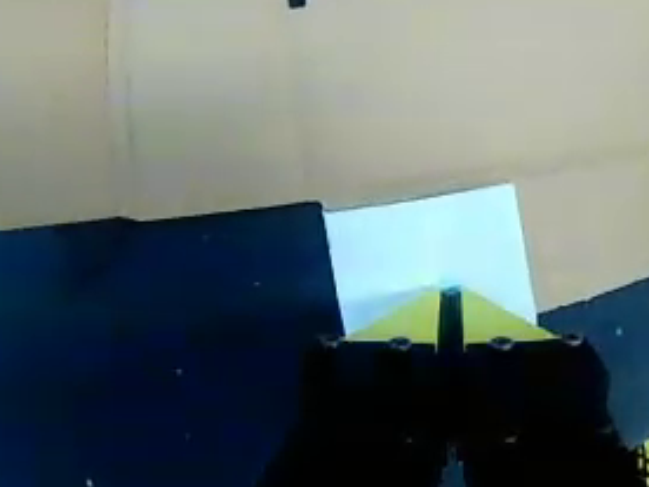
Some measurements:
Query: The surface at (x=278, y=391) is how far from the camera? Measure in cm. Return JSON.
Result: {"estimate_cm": 11.6}
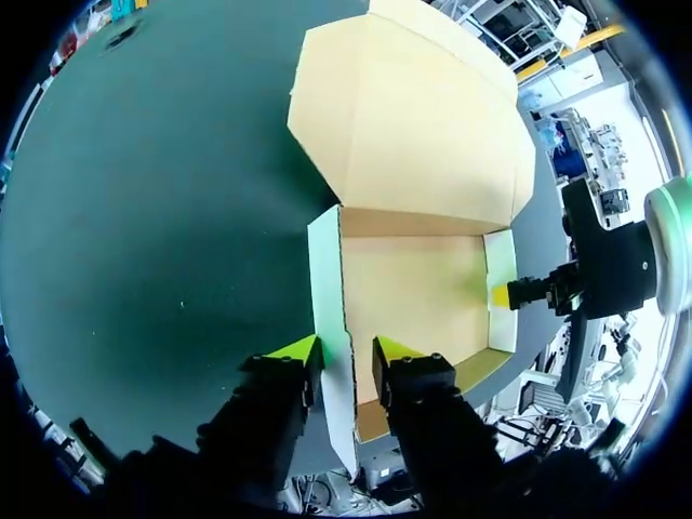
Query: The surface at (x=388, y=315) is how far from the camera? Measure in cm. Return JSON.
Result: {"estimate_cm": 17.3}
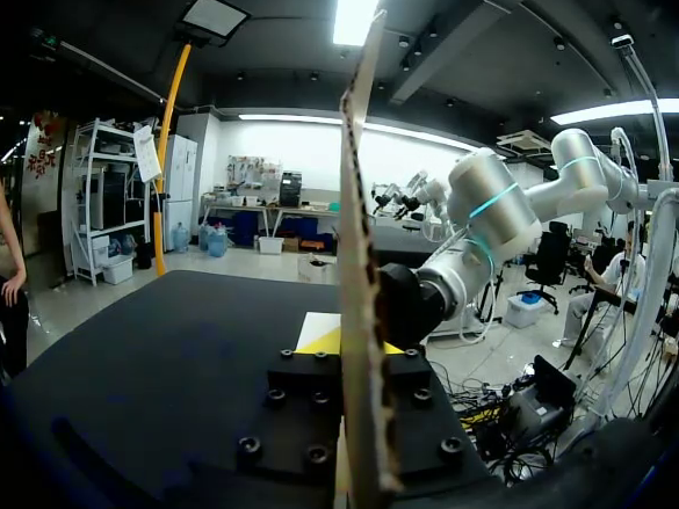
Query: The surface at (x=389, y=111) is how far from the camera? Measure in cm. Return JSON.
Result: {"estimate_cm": 409.1}
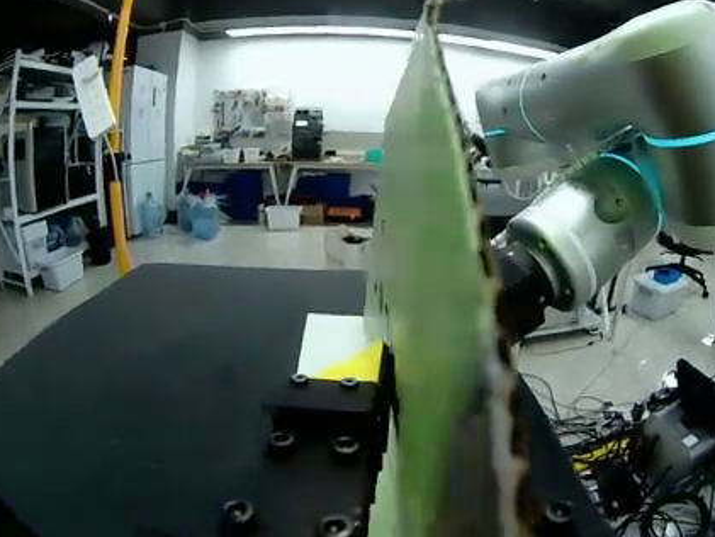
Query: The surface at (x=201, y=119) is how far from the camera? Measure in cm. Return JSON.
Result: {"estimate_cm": 450.4}
